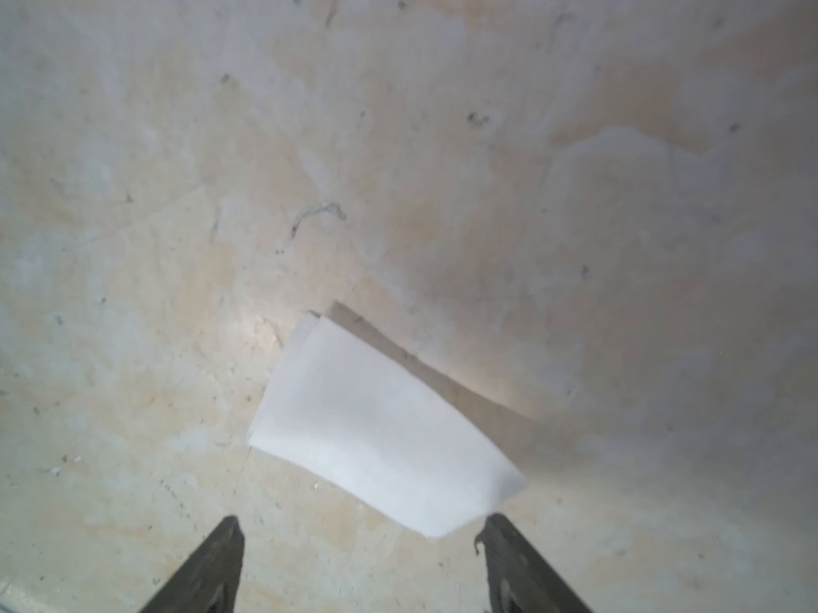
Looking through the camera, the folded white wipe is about 11.8 cm away.
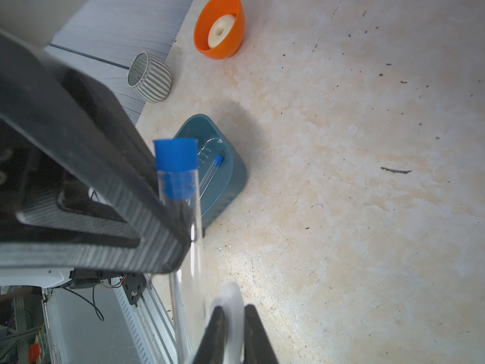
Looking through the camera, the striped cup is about 46.1 cm away.
